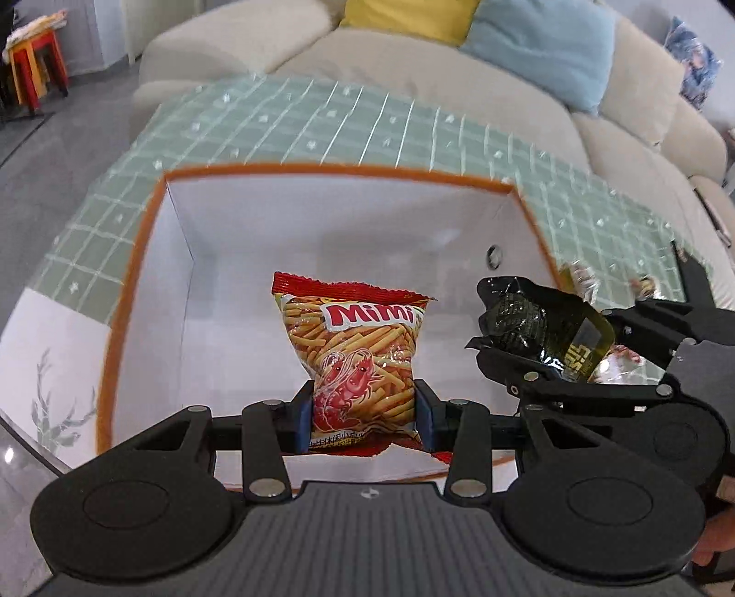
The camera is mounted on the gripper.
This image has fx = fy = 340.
What distance is the Mimi snack bag at column 354, row 349 from the camera at?
0.133 metres
which one closer to camera, the spot at pixel column 301, row 131 or the open orange box at column 138, row 257?
the open orange box at column 138, row 257
What's the distance to the spot at pixel column 253, row 284 from the camera position?
0.303 metres
Identify the one closer to the camera: the spot at pixel column 499, row 202 or the spot at pixel column 429, row 83.
the spot at pixel column 499, row 202
Which is the more distant of the spot at pixel column 429, row 410 and the spot at pixel column 330, row 71?
the spot at pixel column 330, row 71
Depth to the spot at pixel column 567, row 171, please.
0.532 metres
